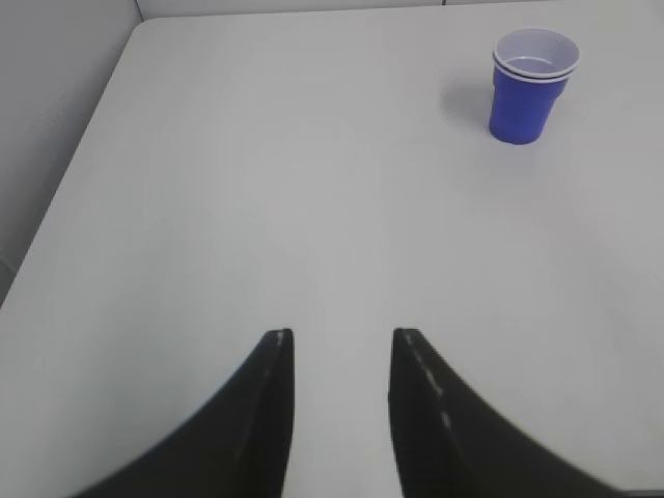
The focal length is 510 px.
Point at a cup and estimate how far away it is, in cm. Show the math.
Pixel: (535, 61)
Endpoints: (493, 67), (555, 100)
Apparent span = sqrt((555 - 493)^2 + (100 - 67)^2) = 70 px
True span: about 6.1 cm
Distance = focal length * true span / apparent span = 510 * 6.1 / 70 = 44.4 cm
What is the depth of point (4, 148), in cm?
47.2
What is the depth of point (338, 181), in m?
0.48
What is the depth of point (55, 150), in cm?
53.8
